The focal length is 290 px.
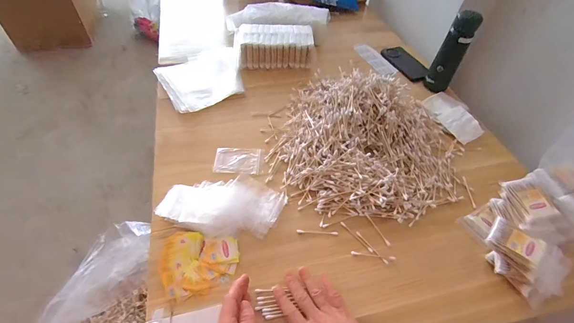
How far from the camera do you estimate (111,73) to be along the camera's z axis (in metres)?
1.607

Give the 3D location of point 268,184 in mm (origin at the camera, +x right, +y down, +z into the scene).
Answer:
(-35, 44, 555)

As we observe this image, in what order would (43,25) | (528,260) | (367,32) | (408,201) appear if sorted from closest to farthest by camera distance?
1. (528,260)
2. (408,201)
3. (367,32)
4. (43,25)

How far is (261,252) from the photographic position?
0.475 meters

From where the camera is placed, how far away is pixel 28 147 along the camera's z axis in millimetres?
1339

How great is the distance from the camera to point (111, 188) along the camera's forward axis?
110.7 cm

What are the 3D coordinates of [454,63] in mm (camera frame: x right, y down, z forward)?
(377, -222, 660)

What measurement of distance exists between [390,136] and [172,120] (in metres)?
0.464

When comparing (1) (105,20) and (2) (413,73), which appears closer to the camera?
(2) (413,73)

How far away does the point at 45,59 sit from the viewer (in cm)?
156.3

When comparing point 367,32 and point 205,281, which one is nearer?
point 205,281

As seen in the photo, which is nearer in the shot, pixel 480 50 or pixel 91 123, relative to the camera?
pixel 480 50

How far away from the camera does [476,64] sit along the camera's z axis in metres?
0.787

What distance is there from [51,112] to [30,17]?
56.3 centimetres

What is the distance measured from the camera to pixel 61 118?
1.417 m

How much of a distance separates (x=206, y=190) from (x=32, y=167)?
49.45 inches

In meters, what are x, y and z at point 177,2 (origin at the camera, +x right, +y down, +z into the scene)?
(-0.375, -0.545, 1.005)

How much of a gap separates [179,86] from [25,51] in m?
1.482

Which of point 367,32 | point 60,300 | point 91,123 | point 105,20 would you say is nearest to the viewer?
point 60,300

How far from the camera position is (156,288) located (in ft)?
1.400

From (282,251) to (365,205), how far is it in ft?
0.558

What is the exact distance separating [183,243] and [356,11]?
0.915 meters

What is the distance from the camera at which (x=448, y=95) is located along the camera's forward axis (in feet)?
2.345
